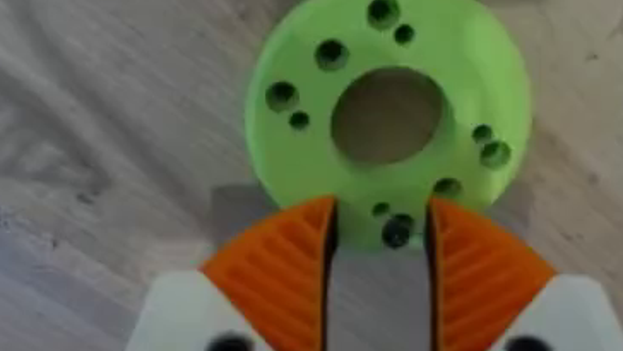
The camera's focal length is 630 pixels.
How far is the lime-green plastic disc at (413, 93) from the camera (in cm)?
18.8
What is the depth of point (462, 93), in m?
0.188
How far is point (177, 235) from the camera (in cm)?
21.6
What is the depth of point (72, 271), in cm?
21.8
